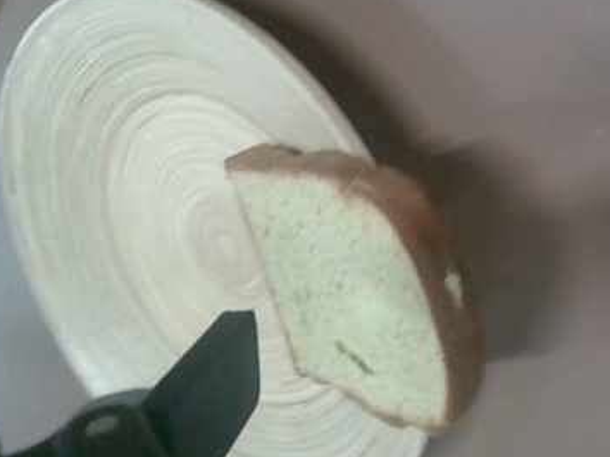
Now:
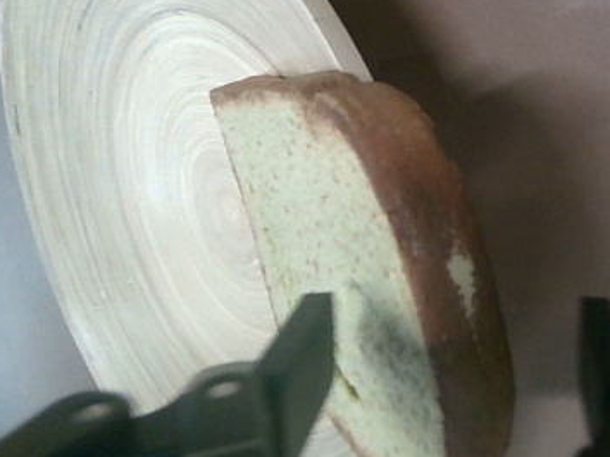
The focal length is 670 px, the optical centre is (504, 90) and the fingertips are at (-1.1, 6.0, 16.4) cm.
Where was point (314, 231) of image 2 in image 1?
[340, 264]
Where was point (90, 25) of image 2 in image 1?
[90, 102]
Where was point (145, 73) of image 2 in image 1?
[143, 139]
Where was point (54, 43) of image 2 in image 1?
[53, 117]
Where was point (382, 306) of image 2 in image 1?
[399, 309]
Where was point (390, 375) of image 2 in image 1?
[404, 351]
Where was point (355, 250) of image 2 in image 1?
[379, 275]
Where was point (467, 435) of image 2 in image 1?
[460, 380]
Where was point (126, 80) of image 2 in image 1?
[123, 144]
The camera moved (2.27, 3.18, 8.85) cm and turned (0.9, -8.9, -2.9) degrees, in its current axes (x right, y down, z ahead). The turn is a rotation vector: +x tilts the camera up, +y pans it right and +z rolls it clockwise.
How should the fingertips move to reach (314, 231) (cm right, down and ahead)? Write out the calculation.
Same point in image 1: (340, 264)
Lens distortion: small
Corrected for the turn = (340, 264) rotated by (-0.9, 8.9, 2.9) degrees = (438, 265)
Disparity in x = 438 - 314 = 124 px
Pixels from centre = 438 - 504 = -66 px
Depth = (focal length * move right - pixels from centre * move ahead) / disparity = (670 * 2.27 - (-66) * 8.85) / 124 = (1520.9 - (-584.1)) / 124 = 2105 / 124 = 17.0 cm
Right of the camera = (x - centre x) * depth / focal length = (314 - 504) * 17.0 / 670 = -4.8 cm
Down from the camera = (y - centre y) * depth / focal length = (231 - 90) * 17.0 / 670 = 3.6 cm
Offset = (right, down, depth) - fingertips = (-4.8, 3.6, 17.0) - (-1.1, 6.0, 16.4) = (-3.7, -2.4, 0.6) cm
Would the fingertips close on that exact spot? no
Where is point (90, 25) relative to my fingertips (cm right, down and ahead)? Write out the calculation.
Same point in image 1: (90, 102)
Lens distortion: small
Corrected for the turn = (90, 102) rotated by (-0.9, 8.9, 2.9) degrees = (222, 94)
Disparity in x = 222 - 90 = 132 px
Pixels from centre = 222 - 504 = -282 px
Depth = (focal length * move right - pixels from centre * move ahead) / disparity = (670 * 2.27 - (-282) * 8.85) / 132 = (1520.9 - (-2495.7)) / 132 = 4016.6 / 132 = 30.4 cm
Right of the camera: about -19.0 cm
Down from the camera: about -3.0 cm
Offset = (right, down, depth) - fingertips = (-19.0, -3.0, 30.4) - (-1.1, 6.0, 16.4) = (-17.9, -9.0, 14.0) cm
Would the fingertips close on that exact spot? no
